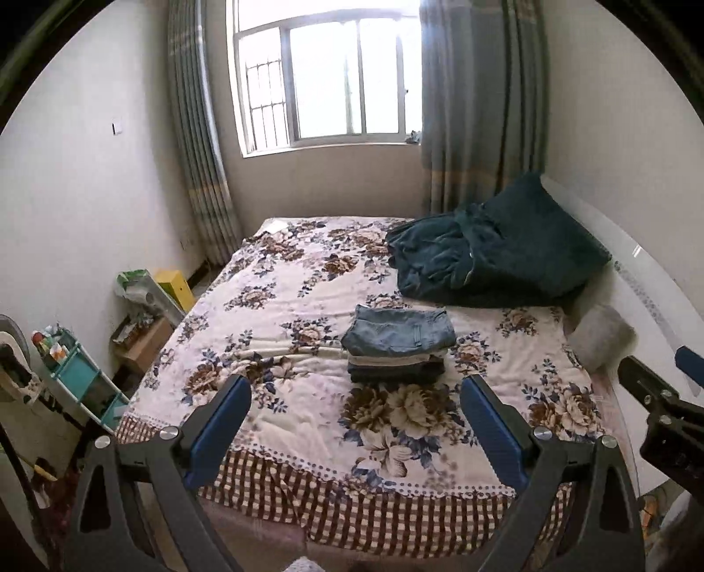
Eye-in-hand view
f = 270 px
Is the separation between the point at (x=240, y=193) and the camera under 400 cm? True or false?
True
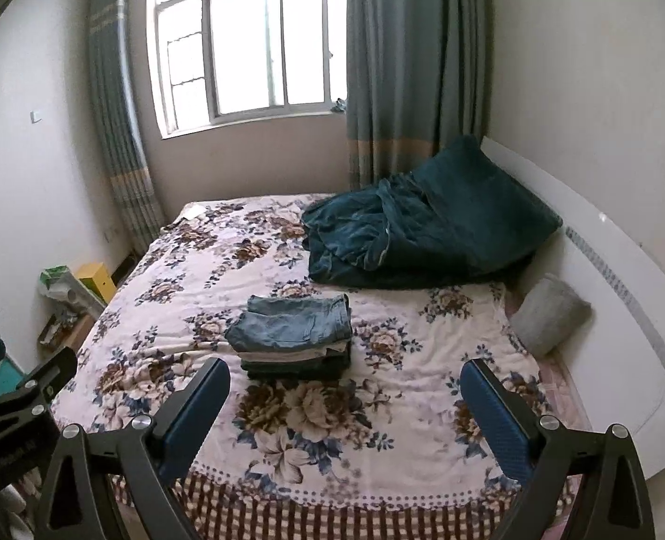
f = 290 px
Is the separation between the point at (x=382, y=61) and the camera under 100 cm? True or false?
False
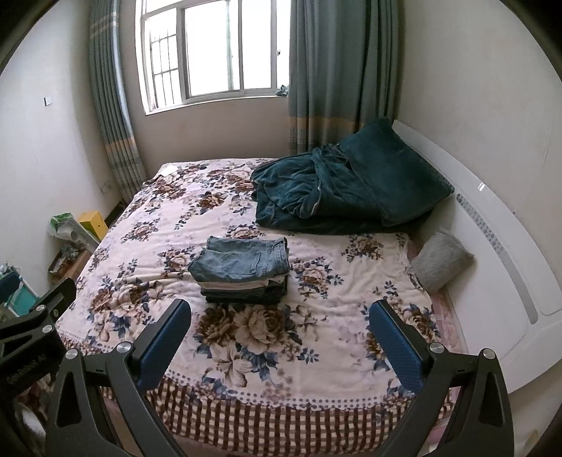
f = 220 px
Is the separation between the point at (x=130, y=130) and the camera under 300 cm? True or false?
True
